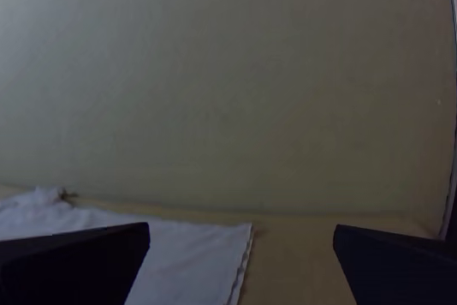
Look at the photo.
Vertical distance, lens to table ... 21.4 centimetres
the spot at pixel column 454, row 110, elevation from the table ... 22.1 centimetres
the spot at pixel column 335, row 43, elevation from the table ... 33.2 centimetres
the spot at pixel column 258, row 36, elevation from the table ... 34.0 centimetres
